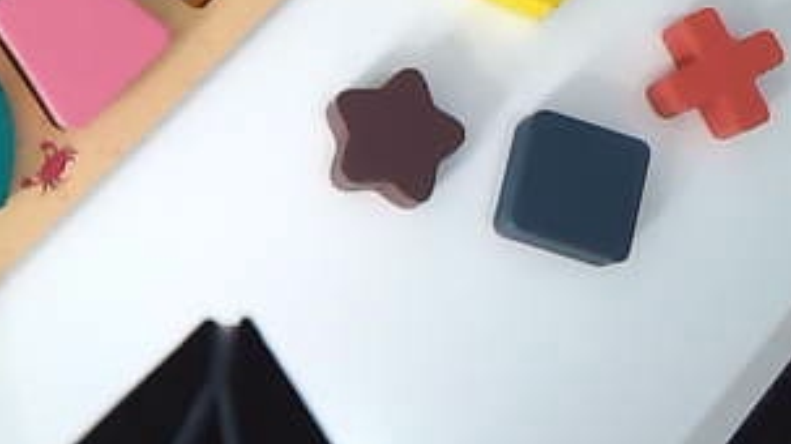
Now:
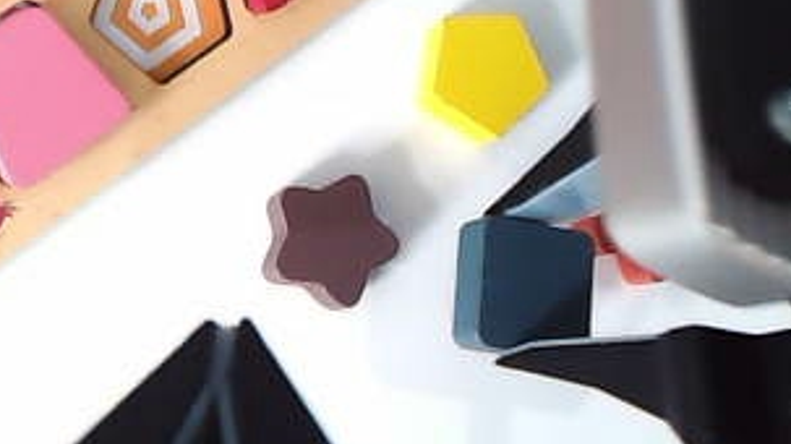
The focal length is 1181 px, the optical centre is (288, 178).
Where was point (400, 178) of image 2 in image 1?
[458, 65]
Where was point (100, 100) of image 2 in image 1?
[140, 33]
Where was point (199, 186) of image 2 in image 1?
[255, 104]
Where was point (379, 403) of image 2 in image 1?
[474, 295]
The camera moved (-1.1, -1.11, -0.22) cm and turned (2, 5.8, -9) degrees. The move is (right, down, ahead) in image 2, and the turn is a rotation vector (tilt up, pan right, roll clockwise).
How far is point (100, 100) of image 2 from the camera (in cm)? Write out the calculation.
Match in image 1: (140, 33)
Lens distortion: small
Without the rotation = (140, 33) rotated by (-2, -5.8, 9) degrees = (40, 41)
Shift in x = 40 - 100 = -60 px
Pixels from centre = 40 - 288 = -248 px
Depth = (focal length * move right - pixels from centre * move ahead) / shift = (1181 * (-1.1) - (-248) * (-0.22)) / (-60) = (-1299.1 - 54.56) / (-60) = -1353.66 / (-60) = 22.6 cm
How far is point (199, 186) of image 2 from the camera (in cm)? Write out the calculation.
Match in image 1: (255, 104)
Lens distortion: small
Without the rotation = (255, 104) rotated by (-2, -5.8, 9) degrees = (144, 131)
Shift in x = 144 - 199 = -55 px
Pixels from centre = 144 - 288 = -144 px
Depth = (focal length * move right - pixels from centre * move ahead) / shift = (1181 * (-1.1) - (-144) * (-0.22)) / (-55) = (-1299.1 - 31.68) / (-55) = -1330.78 / (-55) = 24.2 cm
